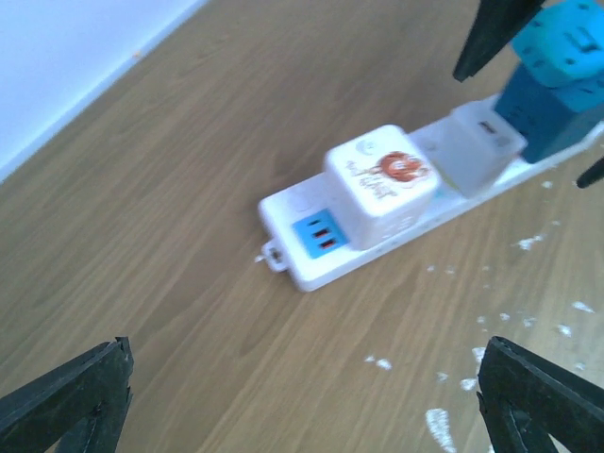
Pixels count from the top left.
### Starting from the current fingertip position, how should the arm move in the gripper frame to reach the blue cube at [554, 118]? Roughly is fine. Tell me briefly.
I'd say 18 cm to the right, 3 cm up and 20 cm forward.

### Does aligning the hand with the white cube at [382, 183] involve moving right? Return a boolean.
True

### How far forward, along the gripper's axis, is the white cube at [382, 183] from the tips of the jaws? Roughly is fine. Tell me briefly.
Looks like 14 cm.

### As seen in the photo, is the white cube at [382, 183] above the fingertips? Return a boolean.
True.

